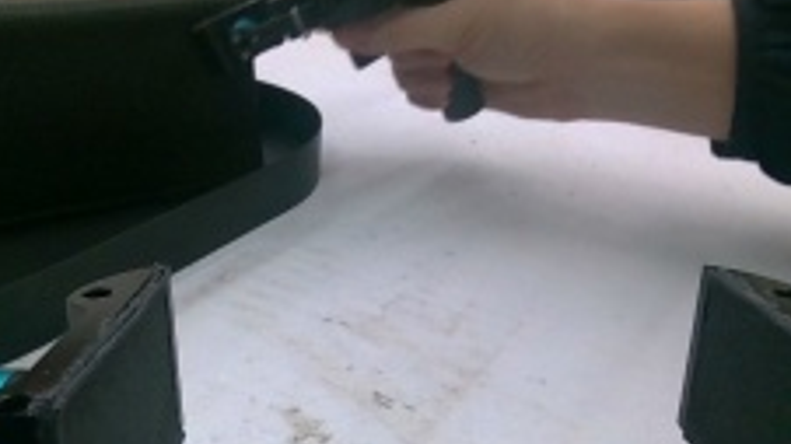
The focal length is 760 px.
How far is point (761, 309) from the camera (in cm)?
9.1
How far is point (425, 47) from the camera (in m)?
0.372
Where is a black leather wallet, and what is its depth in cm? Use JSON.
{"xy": [15, 110], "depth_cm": 34.1}
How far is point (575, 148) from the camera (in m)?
0.473
